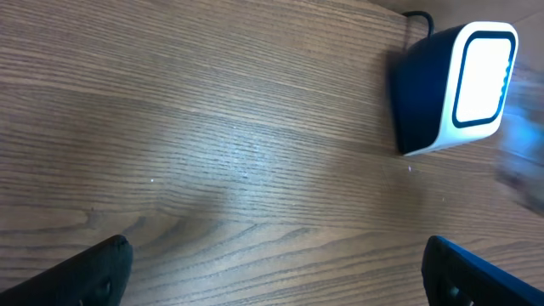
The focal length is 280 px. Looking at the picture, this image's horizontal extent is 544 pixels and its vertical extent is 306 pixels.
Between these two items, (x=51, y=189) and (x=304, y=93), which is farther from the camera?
(x=304, y=93)

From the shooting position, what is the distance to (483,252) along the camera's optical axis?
1.164 ft

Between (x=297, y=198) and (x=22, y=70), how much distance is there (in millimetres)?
235

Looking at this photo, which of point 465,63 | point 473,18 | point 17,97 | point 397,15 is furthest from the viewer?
point 473,18

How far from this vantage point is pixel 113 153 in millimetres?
210

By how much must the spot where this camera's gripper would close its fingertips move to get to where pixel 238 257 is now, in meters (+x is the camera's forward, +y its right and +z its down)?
(0.145, -0.029, 0.057)

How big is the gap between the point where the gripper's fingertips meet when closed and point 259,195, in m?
0.156

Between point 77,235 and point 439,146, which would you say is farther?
point 439,146

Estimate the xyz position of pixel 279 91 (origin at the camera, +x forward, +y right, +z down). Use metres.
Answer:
(0.264, 0.006, -0.060)

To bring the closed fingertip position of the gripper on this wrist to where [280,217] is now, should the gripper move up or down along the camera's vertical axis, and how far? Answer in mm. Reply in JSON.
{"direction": "down", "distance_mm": 25}

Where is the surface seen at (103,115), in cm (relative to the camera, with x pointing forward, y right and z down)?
(20.9, -13.0, -2.9)

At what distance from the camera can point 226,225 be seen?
0.238 meters

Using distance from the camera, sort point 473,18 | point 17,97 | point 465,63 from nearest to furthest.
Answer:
point 17,97 → point 465,63 → point 473,18

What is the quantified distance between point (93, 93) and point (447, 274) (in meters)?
0.240

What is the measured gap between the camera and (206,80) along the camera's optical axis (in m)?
0.240

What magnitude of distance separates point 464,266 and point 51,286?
10.0 cm

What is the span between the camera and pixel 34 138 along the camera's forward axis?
0.634 feet

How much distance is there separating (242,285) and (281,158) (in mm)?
117

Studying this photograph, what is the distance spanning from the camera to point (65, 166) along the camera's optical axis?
0.199 metres

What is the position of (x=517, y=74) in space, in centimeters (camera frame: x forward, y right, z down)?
(40.4, 36.1, -11.7)

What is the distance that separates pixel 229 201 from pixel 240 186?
0.052 ft

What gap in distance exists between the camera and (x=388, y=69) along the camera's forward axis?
1.036 feet

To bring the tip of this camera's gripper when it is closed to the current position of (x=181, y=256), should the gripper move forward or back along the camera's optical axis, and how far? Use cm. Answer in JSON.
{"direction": "forward", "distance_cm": 12.8}

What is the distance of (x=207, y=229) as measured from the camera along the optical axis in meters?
0.232

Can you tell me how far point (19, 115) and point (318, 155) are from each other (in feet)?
0.784

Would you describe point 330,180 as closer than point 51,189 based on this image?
No

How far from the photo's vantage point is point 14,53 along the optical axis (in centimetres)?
19.2
